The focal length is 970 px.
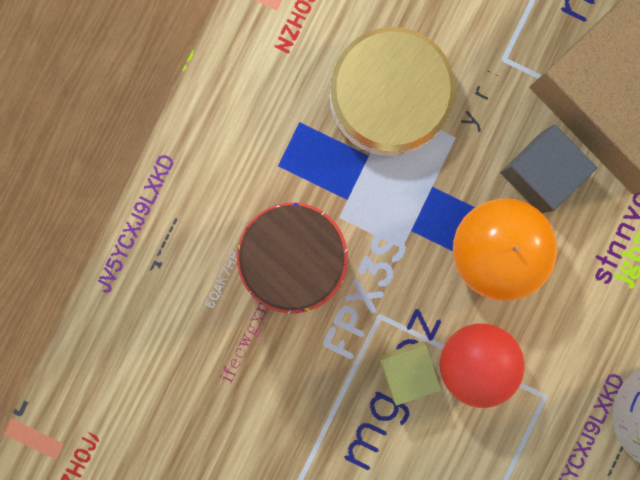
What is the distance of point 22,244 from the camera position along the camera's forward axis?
1.630 m

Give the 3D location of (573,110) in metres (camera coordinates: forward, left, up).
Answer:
(0.648, -0.170, 0.087)

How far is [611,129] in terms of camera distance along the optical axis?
63.4 centimetres

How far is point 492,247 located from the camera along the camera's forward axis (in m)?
0.622

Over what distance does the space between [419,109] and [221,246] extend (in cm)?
16.8

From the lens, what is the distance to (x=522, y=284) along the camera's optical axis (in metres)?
0.627

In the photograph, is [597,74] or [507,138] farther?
[507,138]

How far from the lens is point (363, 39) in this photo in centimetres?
65.2

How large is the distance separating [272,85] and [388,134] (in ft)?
0.314

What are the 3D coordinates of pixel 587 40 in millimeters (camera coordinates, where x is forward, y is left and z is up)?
(636, -176, 131)

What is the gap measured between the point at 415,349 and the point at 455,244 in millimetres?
75

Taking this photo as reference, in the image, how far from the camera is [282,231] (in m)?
0.573

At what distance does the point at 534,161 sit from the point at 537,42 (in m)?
0.099

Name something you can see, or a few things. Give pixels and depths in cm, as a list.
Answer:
- can (392, 91): 65.1 cm
- ball (482, 365): 62.5 cm

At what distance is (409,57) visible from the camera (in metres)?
0.652

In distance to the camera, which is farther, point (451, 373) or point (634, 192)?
point (634, 192)

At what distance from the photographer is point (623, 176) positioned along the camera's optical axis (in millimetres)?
670
